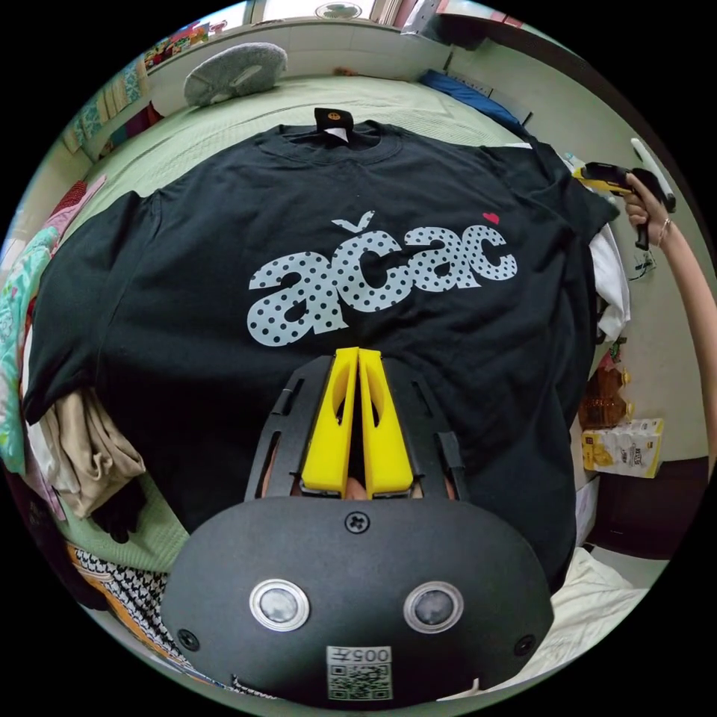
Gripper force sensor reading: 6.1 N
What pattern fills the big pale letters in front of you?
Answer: Dark polka dots
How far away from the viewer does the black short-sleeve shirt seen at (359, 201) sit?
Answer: 20.0 cm or so.
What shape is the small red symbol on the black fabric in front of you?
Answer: The small red symbol is shaped like a heart.
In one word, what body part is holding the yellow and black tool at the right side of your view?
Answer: Hand
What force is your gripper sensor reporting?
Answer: My gripper force sensor is reporting 6.1 N.
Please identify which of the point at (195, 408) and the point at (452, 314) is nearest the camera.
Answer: Closer: the point at (195, 408)
